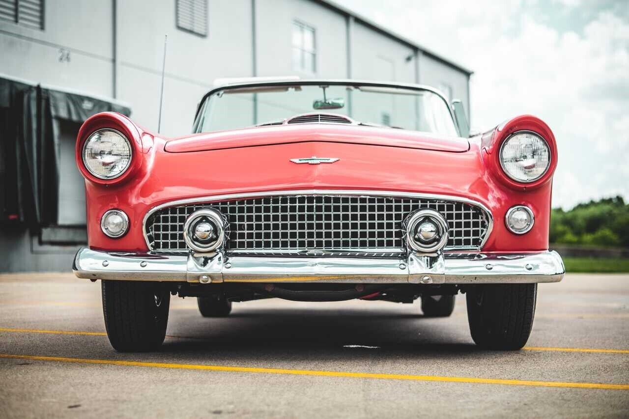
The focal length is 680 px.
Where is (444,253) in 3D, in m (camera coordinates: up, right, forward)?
(-0.19, 0.57, 2.96)

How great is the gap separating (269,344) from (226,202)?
100 cm

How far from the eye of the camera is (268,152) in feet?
9.95

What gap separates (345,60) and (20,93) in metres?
9.29

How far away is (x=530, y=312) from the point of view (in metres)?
3.20

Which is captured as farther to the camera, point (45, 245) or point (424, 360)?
point (45, 245)

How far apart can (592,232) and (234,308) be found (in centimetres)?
2845

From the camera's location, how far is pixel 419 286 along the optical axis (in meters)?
3.12

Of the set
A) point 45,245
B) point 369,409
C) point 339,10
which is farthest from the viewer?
point 339,10

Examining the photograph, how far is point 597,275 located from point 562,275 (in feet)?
33.6

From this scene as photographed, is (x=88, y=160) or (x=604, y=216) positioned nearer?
(x=88, y=160)

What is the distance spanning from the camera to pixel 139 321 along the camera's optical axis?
3143 millimetres

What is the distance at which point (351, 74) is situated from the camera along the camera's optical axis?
17.6 meters

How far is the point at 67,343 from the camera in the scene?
3.53m

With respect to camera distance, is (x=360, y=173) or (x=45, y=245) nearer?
(x=360, y=173)

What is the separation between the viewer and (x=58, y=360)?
2990 millimetres

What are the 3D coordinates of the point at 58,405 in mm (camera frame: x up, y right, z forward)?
(-616, -806, 2146)

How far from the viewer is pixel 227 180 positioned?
298 cm

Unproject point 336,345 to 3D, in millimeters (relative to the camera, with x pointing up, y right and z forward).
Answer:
(-720, 116, 3602)

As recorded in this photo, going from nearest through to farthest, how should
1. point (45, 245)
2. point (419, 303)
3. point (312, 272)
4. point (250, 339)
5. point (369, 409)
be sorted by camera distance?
point (369, 409), point (312, 272), point (250, 339), point (419, 303), point (45, 245)

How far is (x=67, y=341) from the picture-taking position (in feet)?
11.9

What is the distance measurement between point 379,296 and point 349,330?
1.10 m

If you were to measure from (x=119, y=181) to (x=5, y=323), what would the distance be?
197 cm
